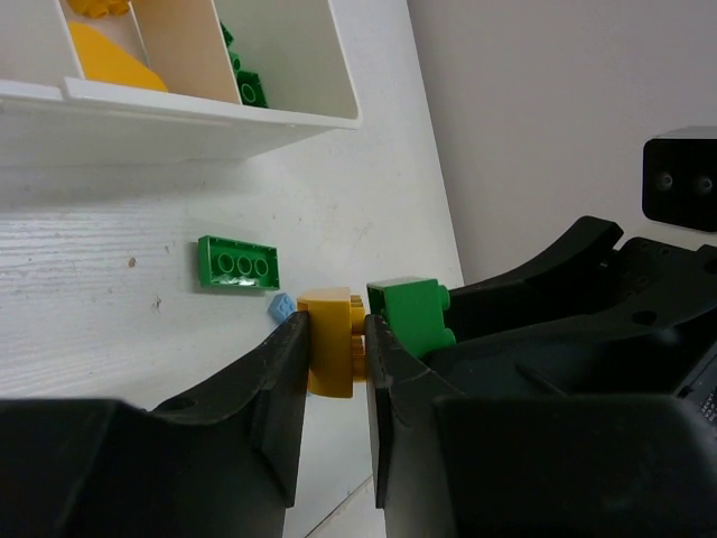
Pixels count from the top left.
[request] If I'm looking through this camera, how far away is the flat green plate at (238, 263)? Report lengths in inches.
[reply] Approx. 11.4 inches.
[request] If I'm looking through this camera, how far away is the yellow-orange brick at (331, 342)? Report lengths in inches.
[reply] Approx. 5.7 inches.
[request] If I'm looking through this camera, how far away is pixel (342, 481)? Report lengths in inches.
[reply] Approx. 14.2 inches.
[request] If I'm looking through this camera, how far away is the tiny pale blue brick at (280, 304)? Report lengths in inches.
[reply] Approx. 12.8 inches.
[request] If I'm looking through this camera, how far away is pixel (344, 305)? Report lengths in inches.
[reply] Approx. 5.6 inches.
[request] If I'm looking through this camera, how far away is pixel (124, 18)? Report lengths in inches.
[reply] Approx. 10.1 inches.
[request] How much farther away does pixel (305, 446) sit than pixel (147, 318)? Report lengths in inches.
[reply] Approx. 3.5 inches.
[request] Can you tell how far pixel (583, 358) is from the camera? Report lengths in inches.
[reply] Approx. 6.2 inches.
